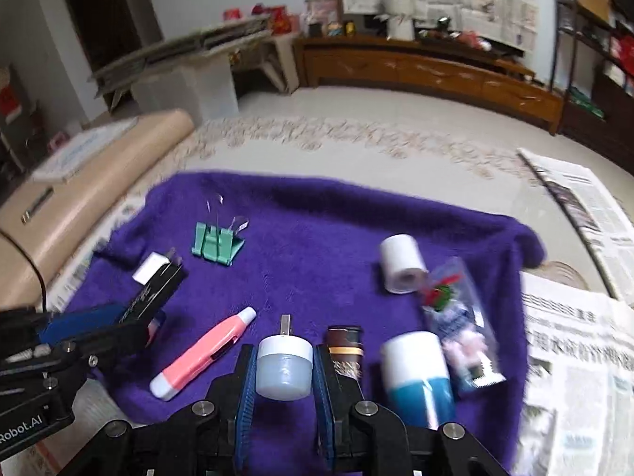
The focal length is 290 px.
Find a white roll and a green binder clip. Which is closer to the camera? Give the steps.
White roll: at (404, 270), depth ≈ 17.3 cm
Green binder clip: at (217, 244), depth ≈ 23.4 cm
Compare the depths: 17.3 < 23.4
Closer: white roll
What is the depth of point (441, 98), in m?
1.37
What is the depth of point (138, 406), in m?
0.14
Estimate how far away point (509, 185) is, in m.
0.25
